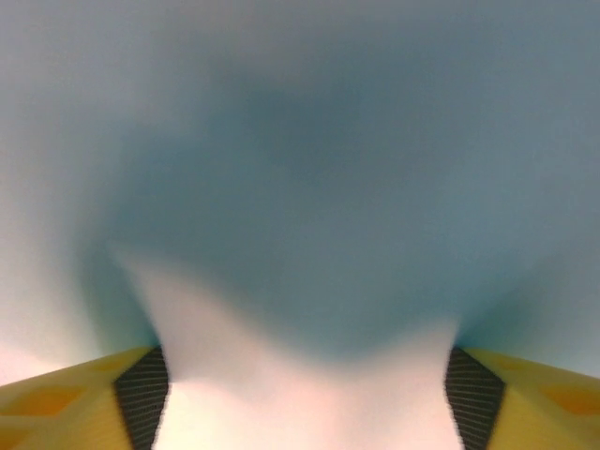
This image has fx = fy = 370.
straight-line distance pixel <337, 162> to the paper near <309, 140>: 0.007 meters.
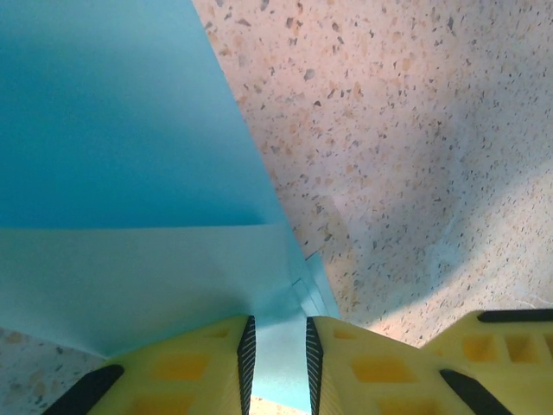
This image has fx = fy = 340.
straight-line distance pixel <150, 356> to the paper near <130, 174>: 0.036 meters.
